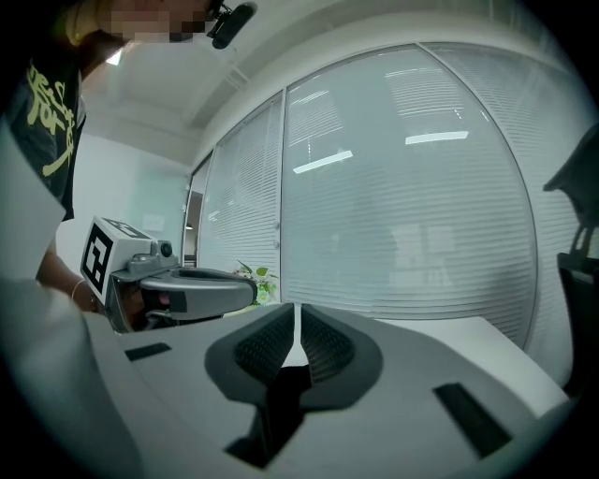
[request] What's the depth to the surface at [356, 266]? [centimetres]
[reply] Approx. 49.7 cm.
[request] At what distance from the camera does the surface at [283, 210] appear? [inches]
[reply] Approx. 27.6 in.
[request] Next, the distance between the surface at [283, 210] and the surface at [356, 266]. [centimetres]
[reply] Approx. 43.0 cm.
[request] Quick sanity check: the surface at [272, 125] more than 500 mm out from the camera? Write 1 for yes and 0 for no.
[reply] 1
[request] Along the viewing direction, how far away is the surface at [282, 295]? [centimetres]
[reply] Approx. 64.8 cm.
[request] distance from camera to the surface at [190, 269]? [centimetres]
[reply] Approx. 14.3 cm.
